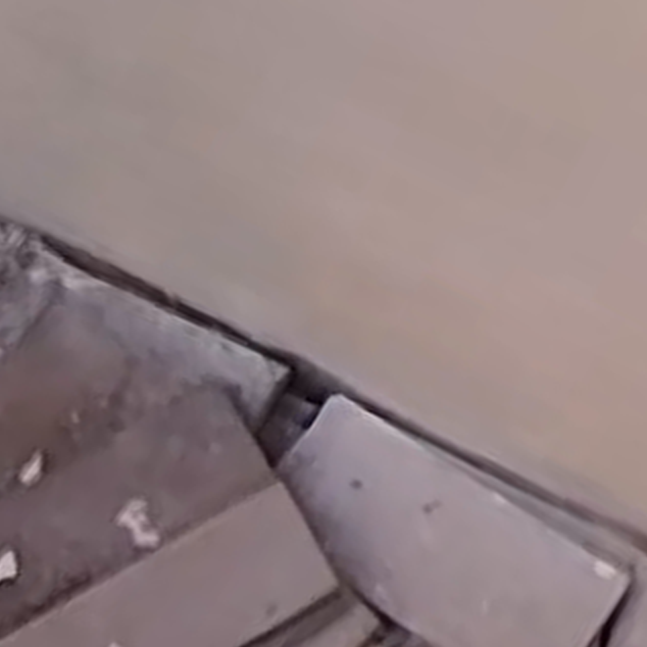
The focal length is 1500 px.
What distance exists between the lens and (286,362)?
2.885 ft

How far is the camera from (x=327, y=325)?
832 mm

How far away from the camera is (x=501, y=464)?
34.16 inches

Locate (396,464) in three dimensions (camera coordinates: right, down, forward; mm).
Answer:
(42, 78, 851)

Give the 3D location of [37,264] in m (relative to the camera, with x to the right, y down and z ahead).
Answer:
(-0.175, -0.038, 0.951)

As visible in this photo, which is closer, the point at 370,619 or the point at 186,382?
the point at 370,619

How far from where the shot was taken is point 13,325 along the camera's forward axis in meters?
0.918

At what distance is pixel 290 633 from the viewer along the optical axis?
30.88 inches

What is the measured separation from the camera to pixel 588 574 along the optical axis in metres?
0.794

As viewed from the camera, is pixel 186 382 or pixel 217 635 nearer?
pixel 217 635

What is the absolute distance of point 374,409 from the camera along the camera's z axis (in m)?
0.889

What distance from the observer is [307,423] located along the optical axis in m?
0.886

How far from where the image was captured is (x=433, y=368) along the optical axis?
0.801 meters

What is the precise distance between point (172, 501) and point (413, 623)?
0.146 m

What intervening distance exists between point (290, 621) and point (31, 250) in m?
0.312

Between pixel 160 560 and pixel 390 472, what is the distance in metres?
0.136

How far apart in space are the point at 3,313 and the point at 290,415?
186mm

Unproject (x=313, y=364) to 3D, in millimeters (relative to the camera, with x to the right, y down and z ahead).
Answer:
(-5, 23, 875)

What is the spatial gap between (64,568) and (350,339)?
0.192 m

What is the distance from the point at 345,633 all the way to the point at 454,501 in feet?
0.310
